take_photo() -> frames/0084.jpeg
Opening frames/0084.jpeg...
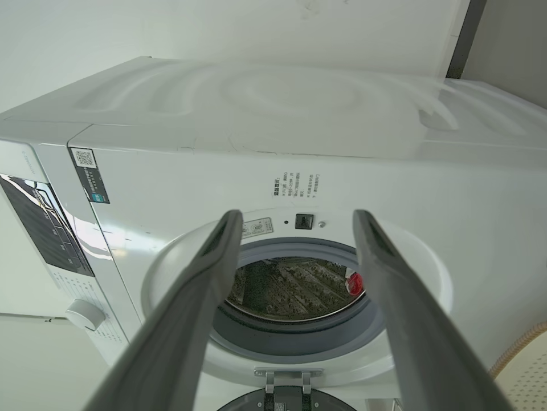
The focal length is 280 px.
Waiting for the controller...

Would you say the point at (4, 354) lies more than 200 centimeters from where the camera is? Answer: No.
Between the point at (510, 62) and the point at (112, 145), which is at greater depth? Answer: The point at (510, 62).
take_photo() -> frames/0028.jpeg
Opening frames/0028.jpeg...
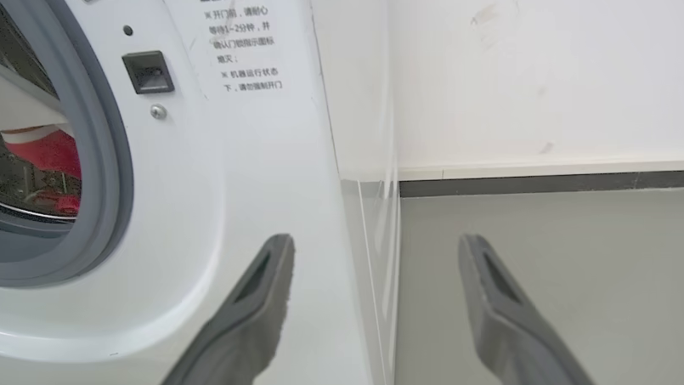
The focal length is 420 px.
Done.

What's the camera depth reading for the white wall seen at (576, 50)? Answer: Approx. 72.2 centimeters.
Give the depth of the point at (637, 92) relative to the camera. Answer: Approx. 73.4 centimeters.
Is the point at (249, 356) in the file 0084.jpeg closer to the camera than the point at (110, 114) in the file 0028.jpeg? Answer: No.
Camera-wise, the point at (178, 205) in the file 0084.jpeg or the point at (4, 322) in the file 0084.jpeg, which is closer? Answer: The point at (178, 205) in the file 0084.jpeg.
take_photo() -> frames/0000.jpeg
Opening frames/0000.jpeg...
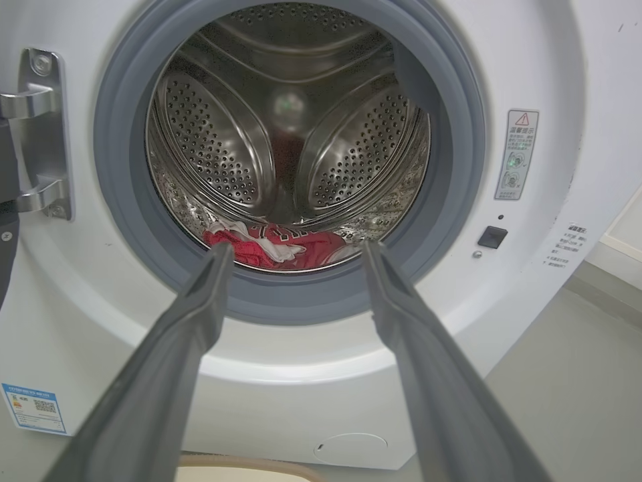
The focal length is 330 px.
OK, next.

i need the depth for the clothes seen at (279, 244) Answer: Approx. 51.3 centimeters.
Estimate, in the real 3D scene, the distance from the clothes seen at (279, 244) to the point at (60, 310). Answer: Approx. 28.6 centimeters.
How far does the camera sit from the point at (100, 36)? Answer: Approx. 22.1 centimeters.
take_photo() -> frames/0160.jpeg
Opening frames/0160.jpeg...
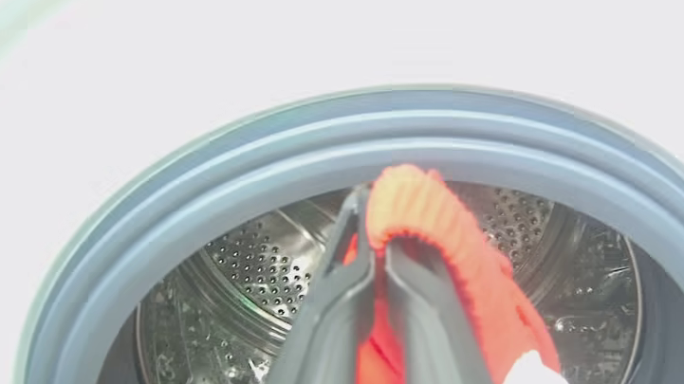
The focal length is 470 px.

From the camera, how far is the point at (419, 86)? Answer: Approx. 15.6 centimeters.
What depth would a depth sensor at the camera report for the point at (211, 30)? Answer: Approx. 15.4 centimeters.
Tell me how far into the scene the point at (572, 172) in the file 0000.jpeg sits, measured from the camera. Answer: Approx. 28.7 centimeters.
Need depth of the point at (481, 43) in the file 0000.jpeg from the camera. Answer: Approx. 24.3 centimeters.
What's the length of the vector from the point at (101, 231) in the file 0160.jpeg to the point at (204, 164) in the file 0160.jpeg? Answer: Approx. 5.0 centimeters.
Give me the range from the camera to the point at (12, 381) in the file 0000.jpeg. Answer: Approx. 38.6 centimeters.
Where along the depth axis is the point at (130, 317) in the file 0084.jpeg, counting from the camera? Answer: Approx. 45.6 centimeters.
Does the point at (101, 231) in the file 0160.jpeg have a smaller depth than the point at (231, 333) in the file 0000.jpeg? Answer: Yes.
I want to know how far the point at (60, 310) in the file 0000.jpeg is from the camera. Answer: Approx. 32.5 centimeters.
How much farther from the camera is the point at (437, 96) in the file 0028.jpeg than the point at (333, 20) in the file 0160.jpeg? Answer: 67.1 centimeters.
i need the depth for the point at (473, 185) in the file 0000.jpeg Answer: Approx. 30.7 centimeters.
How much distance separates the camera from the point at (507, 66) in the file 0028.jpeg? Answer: Approx. 76.2 centimeters.
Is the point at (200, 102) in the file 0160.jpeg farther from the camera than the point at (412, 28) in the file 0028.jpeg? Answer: No.
